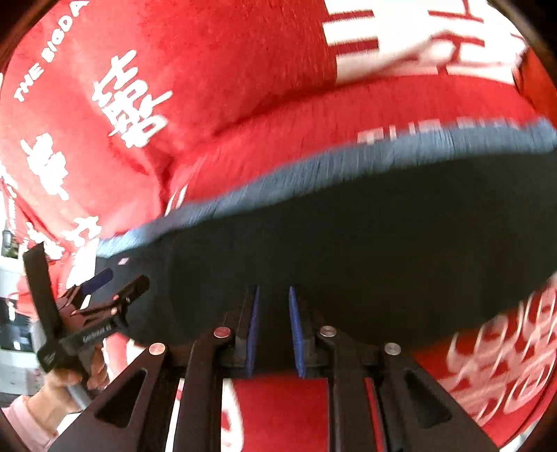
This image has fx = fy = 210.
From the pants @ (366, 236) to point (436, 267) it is 6.5 cm.
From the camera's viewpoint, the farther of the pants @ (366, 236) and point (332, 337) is the pants @ (366, 236).
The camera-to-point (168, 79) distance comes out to 17.7 cm.
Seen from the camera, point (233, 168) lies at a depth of 27.2 cm.
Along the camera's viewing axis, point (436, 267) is 12.9 cm out.
